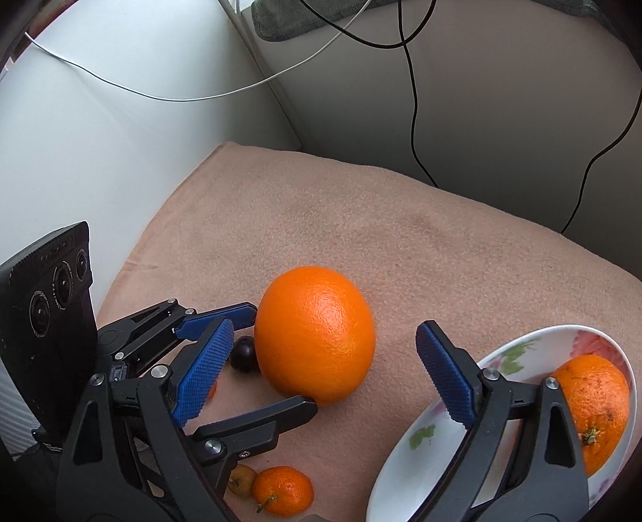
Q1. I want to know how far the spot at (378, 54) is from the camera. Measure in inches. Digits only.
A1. 8.4

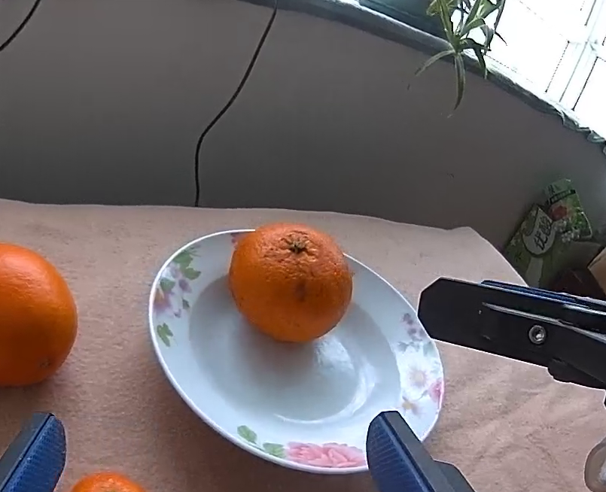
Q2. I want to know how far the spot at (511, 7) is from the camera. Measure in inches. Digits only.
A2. 60.1

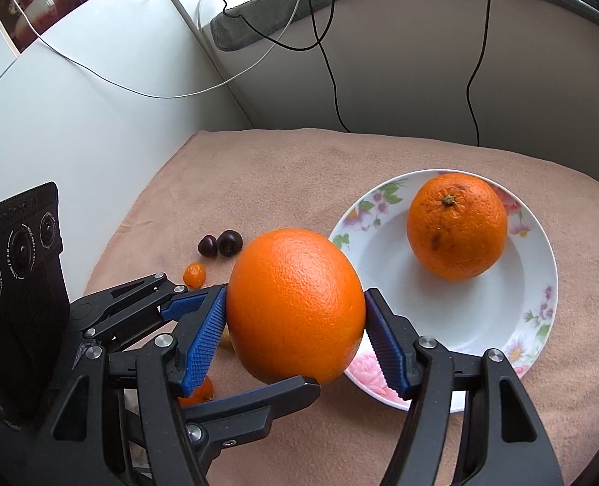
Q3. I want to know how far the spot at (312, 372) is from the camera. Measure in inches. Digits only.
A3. 3.6

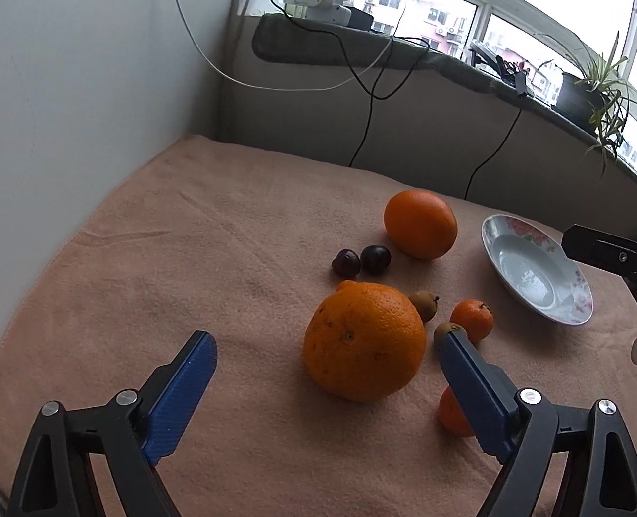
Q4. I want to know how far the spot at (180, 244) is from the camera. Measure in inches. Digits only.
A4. 9.7

